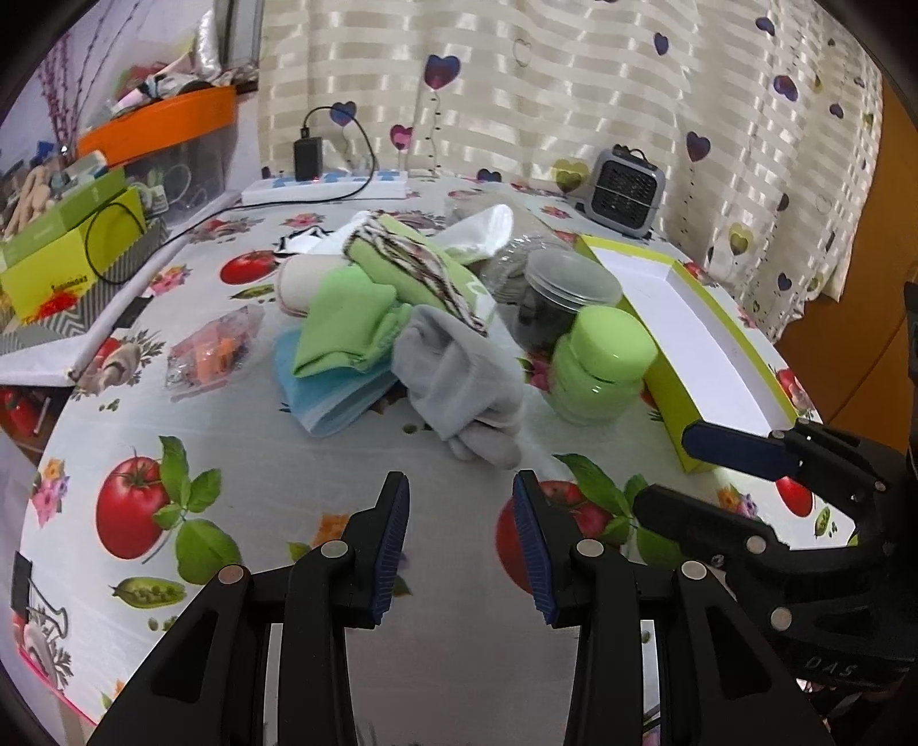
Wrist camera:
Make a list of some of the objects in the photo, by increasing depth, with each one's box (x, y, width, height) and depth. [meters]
gray cloth: [391, 305, 134, 164]; 0.162 m
blue cloth: [274, 329, 123, 108]; 0.176 m
green cloth: [293, 265, 118, 113]; 0.176 m
green lidded jar: [549, 306, 109, 119]; 0.180 m
small plastic bag: [165, 304, 99, 92]; 0.186 m
clear plastic container: [511, 248, 112, 110]; 0.211 m
green cloth: [347, 214, 132, 97]; 0.215 m
black power adapter: [293, 126, 29, 56]; 0.390 m
white power strip: [242, 170, 166, 35]; 0.436 m
gray portable fan: [567, 145, 99, 93]; 0.453 m

